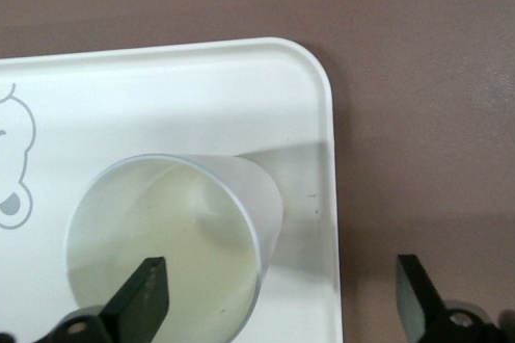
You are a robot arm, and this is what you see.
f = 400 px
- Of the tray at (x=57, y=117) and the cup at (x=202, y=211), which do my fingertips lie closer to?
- the cup
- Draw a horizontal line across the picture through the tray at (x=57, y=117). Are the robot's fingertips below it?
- yes
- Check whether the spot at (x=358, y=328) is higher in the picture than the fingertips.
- no
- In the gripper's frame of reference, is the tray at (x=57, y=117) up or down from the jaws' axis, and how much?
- up 50 mm
